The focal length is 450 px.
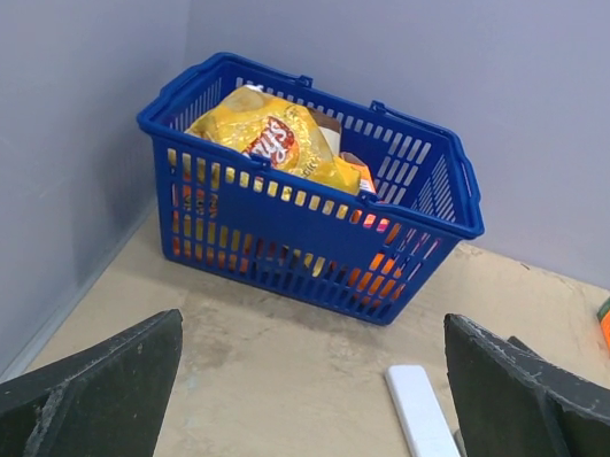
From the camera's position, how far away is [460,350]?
0.125 metres

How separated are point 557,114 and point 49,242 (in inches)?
28.85

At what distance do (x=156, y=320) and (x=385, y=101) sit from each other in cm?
66.1

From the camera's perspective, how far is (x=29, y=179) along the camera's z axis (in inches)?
17.54

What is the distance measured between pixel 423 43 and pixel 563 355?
1.735 feet

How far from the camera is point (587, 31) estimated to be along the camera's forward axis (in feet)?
2.027

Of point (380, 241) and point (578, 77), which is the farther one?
point (578, 77)

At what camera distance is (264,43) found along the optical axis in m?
0.710

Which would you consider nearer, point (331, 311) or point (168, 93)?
point (168, 93)

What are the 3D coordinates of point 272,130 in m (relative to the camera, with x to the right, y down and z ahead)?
(-0.038, -0.119, 0.554)

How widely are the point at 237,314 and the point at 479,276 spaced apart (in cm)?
44.6

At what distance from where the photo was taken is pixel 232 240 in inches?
22.20

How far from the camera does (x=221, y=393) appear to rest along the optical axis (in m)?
0.480

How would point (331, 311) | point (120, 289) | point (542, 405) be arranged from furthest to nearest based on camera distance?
point (331, 311) → point (120, 289) → point (542, 405)

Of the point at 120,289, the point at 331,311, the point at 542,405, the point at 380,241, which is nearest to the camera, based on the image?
the point at 542,405

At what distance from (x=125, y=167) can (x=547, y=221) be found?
0.718 metres

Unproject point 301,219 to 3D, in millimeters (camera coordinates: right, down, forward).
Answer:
(-3, -10, 520)

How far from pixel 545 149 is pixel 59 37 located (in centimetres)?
69.2

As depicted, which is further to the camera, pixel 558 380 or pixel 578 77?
pixel 578 77

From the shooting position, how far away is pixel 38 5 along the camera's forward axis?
0.388 meters

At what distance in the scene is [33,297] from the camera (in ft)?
1.667

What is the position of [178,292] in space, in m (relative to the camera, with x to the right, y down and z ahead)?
(-0.159, 0.081, 0.574)

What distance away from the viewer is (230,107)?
0.564 meters
